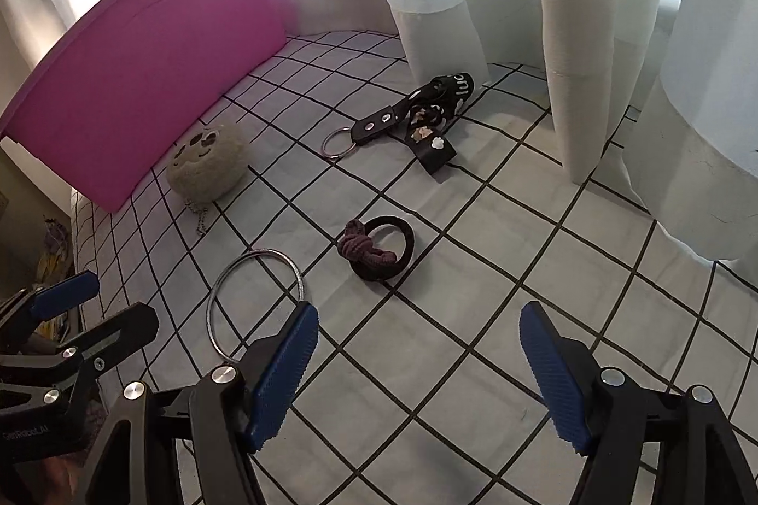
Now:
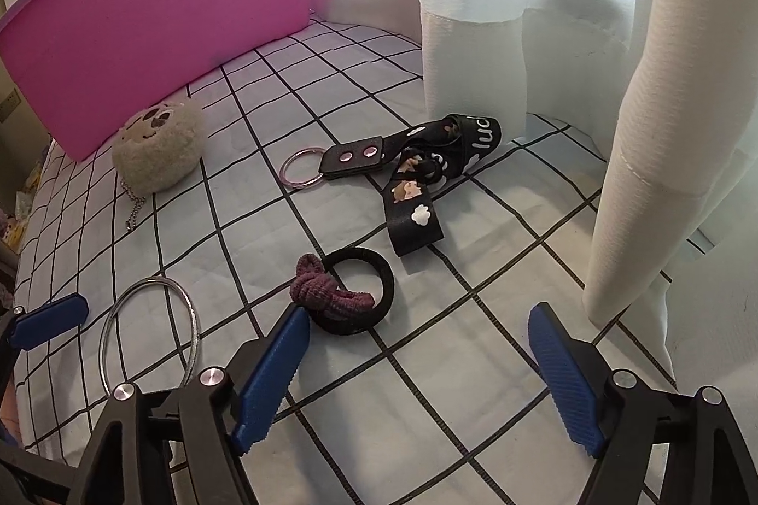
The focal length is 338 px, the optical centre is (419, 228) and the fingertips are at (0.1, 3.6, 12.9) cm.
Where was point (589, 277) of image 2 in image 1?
[562, 156]
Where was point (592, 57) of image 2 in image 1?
[523, 10]
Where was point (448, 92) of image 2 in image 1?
[428, 64]
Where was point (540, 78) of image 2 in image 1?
[490, 37]
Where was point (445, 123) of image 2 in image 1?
[433, 84]
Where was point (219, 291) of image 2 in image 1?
[306, 241]
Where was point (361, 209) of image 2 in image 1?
[394, 155]
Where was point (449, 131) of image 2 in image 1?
[438, 88]
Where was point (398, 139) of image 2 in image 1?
[403, 103]
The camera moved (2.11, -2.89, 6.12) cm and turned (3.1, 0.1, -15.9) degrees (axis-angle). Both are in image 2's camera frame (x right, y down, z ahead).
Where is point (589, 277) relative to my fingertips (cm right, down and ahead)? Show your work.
Match in image 1: (562, 156)
Lens distortion: too large to triangulate
Estimated depth ≈ 11.4 cm
Right of the camera ≈ 6.3 cm
Down from the camera ≈ 1.8 cm
Offset = (right, down, depth) − fingertips = (6.3, 1.8, 11.4) − (0.1, 3.6, 12.9) = (6.2, -1.8, -1.5) cm
Is that point where the fingertips would close? no
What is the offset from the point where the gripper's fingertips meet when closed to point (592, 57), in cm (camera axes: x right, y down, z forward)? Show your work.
Match in image 1: (523, 10)
Lens distortion: too large to triangulate
Estimated depth ≈ 15.3 cm
Right of the camera ≈ 9.6 cm
Down from the camera ≈ -9.6 cm
Offset = (right, down, depth) − fingertips = (9.6, -9.6, 15.3) − (0.1, 3.6, 12.9) = (9.5, -13.2, 2.4) cm
Is that point where the fingertips would close? no
